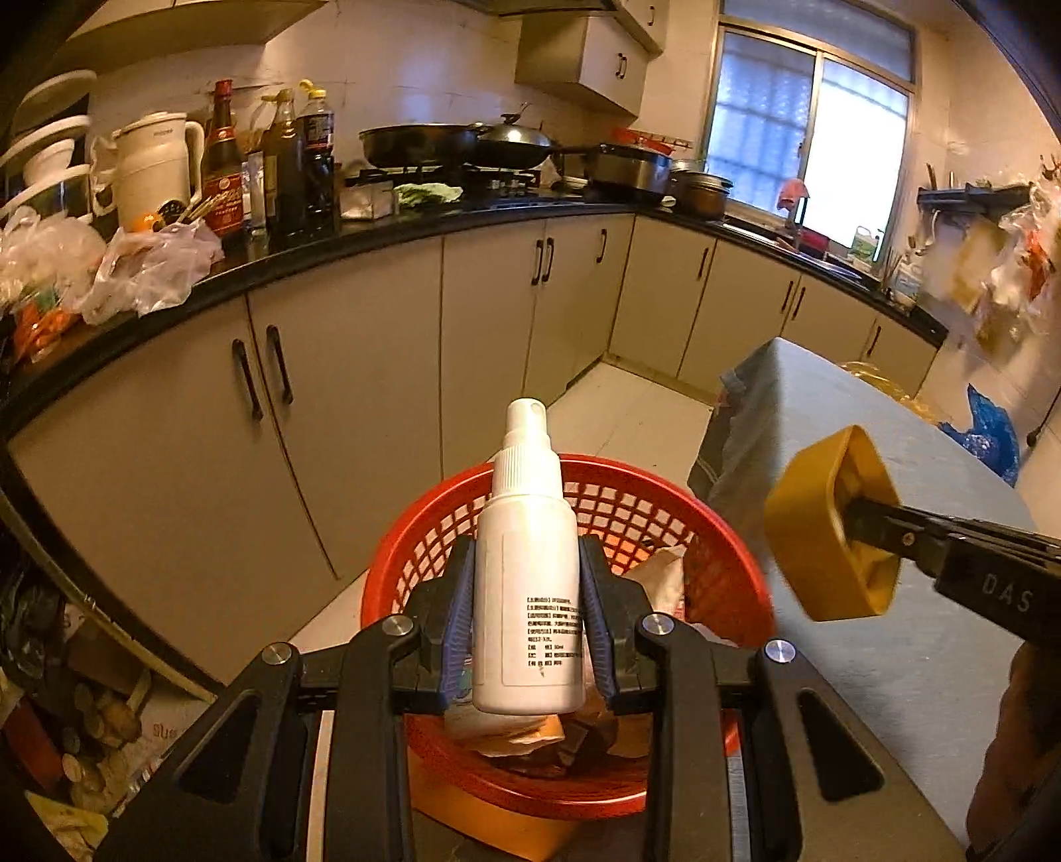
### Who's farther from the camera here, the upright white spray bottle or the red basket?
red basket

### Is the breadth of the upright white spray bottle smaller than 1 cm? True or false?
false

